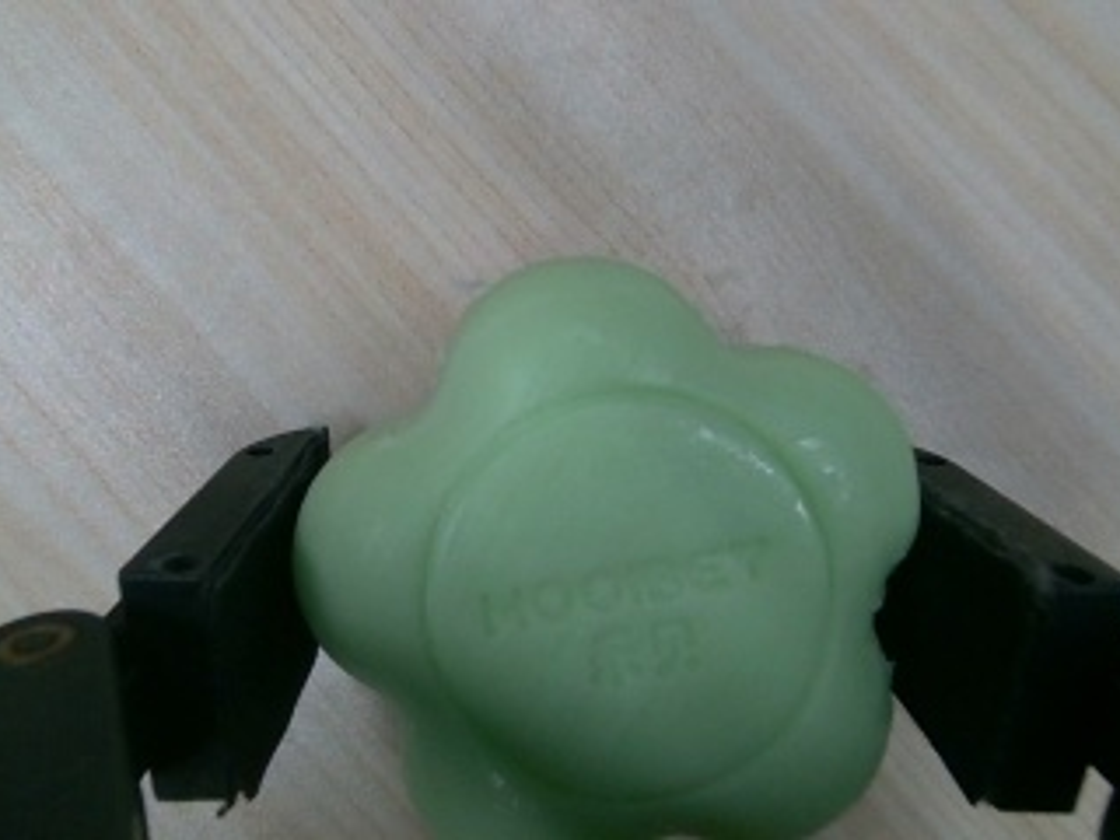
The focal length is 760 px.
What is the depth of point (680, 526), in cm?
6.2
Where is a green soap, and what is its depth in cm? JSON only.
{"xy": [603, 547], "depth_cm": 6.2}
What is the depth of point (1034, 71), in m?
0.107
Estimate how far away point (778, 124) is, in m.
0.106
